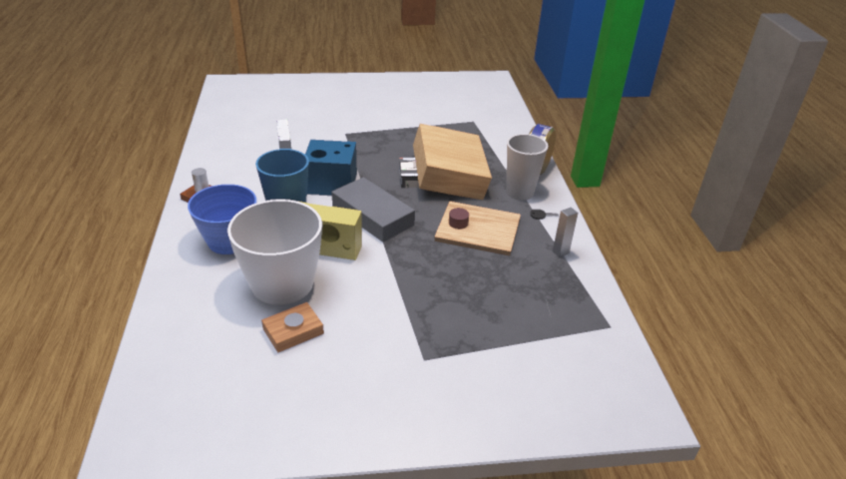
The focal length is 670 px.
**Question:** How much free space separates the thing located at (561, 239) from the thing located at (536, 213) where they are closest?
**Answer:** 0.075 metres.

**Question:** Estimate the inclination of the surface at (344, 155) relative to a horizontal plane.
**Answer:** 1 deg.

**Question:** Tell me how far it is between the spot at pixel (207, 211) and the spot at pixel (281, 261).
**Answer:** 0.226 metres.

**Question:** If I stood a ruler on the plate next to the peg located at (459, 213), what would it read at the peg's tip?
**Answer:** 0.019 metres.

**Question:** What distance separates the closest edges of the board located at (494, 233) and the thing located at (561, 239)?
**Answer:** 0.060 metres.

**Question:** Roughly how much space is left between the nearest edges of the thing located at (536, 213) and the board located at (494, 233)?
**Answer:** 0.020 metres.

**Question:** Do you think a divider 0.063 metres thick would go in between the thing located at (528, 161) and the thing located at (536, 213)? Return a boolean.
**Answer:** False

